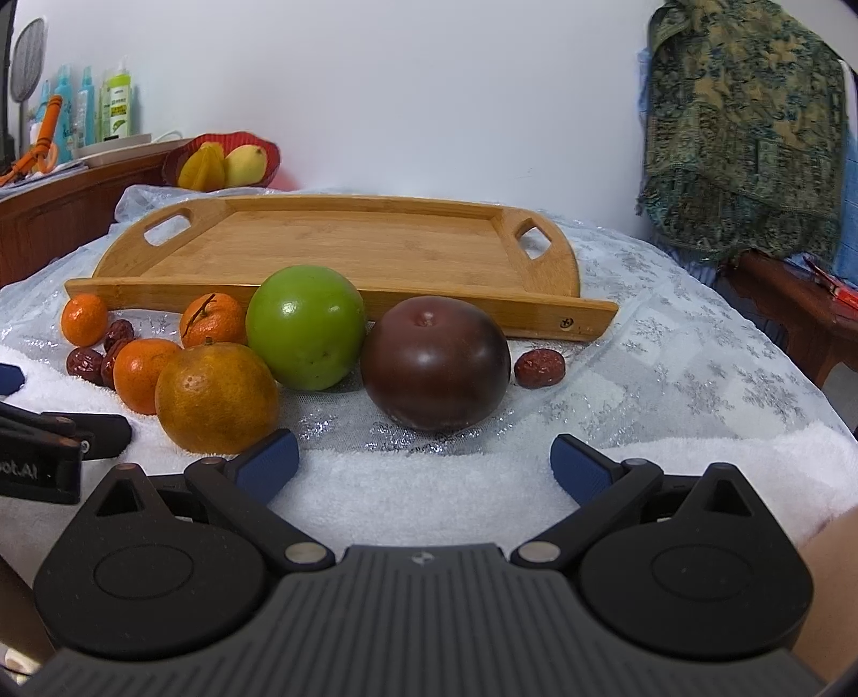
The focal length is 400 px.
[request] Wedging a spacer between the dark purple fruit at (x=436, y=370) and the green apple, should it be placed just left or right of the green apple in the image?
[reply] right
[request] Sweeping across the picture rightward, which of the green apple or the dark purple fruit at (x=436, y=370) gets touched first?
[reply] the green apple
